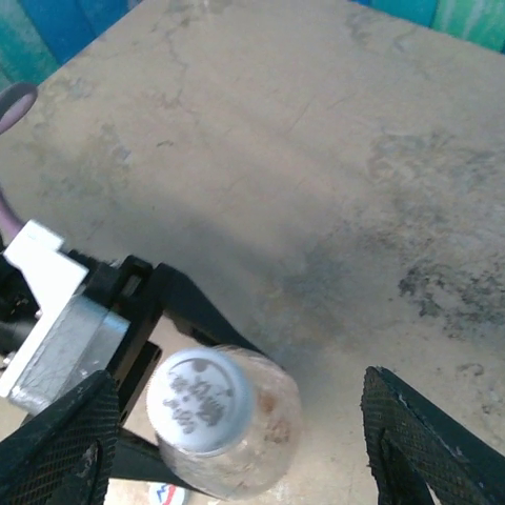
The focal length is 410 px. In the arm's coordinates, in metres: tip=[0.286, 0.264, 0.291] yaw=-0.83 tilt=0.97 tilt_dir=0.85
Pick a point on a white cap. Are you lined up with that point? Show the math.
White cap: at (199, 394)
Going straight down, the gripper lands at: (259, 407)
Gap right in the image ≈ -0.016 m
Gap up in the image ≈ 0.003 m
Image right, in the arm's axes = (cos(yaw), sin(yaw)) = (cos(-0.83), sin(-0.83)) = (0.675, -0.738)
Image up, in the arm's axes = (-sin(yaw), cos(yaw)) = (0.738, 0.675)
Move = gap right × image right + gap up × image up = -0.016 × (0.675, -0.738) + 0.003 × (0.738, 0.675) = (-0.009, 0.014) m
New position = tip + move = (0.286, 0.264) + (-0.009, 0.014) = (0.277, 0.278) m
Distance to move = √((-0.009)² + 0.014²) = 0.017 m
Lined up (within 0.02 m)? 0.017 < 0.02, so yes
